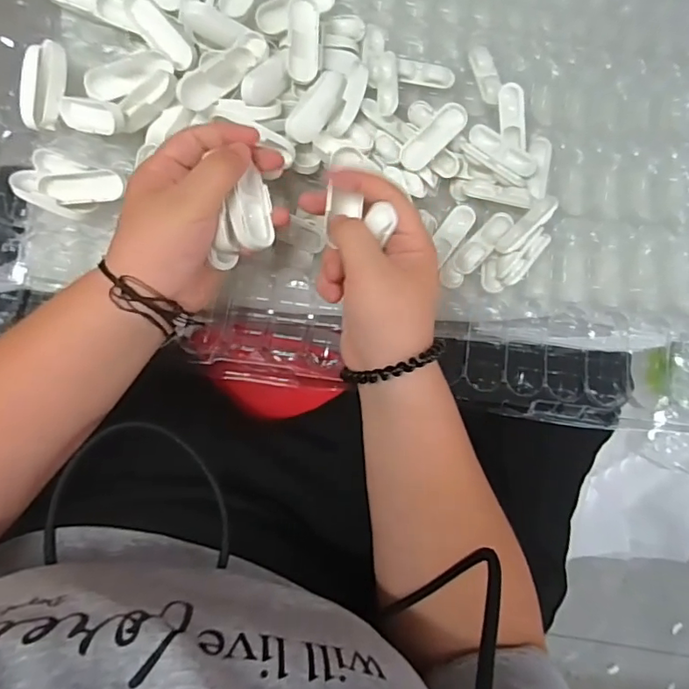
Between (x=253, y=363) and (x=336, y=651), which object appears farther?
(x=253, y=363)

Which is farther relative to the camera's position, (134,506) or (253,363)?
(253,363)

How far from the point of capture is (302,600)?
318mm

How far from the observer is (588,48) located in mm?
429

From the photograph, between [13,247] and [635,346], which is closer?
[635,346]

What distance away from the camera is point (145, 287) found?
324mm

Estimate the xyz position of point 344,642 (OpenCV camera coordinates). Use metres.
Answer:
(0.003, 0.149, 0.285)

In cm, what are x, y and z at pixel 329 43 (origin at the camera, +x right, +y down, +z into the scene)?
(-1.1, -24.9, 41.1)

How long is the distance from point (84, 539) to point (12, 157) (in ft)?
0.955

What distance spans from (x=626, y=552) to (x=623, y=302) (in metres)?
0.871

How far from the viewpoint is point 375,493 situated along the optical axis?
370 millimetres

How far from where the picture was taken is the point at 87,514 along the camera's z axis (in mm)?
349

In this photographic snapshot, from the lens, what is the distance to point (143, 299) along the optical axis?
1.069ft

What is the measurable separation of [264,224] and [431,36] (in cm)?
25.2

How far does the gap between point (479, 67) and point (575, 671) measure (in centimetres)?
116.8

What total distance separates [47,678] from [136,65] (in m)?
0.386

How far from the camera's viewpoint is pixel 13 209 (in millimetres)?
446

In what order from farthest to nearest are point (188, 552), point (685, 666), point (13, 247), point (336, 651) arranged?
point (685, 666) > point (13, 247) > point (188, 552) > point (336, 651)

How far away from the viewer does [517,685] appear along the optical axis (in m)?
0.319

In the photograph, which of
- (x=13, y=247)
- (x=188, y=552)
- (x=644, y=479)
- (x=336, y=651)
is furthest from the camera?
(x=644, y=479)

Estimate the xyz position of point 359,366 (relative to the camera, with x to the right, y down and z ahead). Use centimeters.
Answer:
(1.2, 1.2, 32.8)

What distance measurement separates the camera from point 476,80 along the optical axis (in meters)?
0.423

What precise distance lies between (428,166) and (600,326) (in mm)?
195
